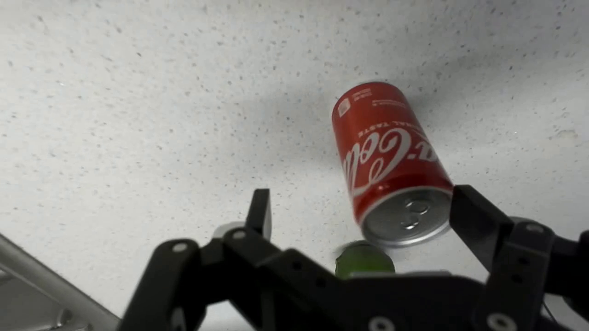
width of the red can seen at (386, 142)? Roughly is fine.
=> 0.05 m
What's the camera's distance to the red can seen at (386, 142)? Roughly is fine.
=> 0.18 m
